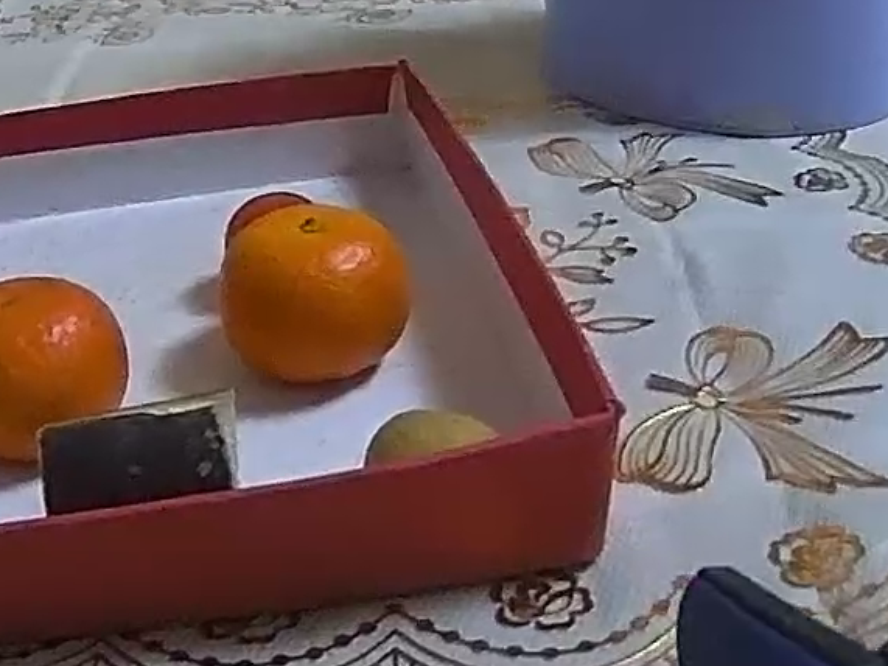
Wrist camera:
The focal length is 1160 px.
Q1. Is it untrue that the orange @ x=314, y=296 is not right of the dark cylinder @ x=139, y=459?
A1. yes

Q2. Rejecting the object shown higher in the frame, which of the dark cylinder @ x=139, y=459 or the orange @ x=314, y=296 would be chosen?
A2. the dark cylinder

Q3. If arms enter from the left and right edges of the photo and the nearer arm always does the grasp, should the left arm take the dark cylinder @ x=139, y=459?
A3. yes

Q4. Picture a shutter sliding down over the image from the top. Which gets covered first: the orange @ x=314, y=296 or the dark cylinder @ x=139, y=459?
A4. the orange

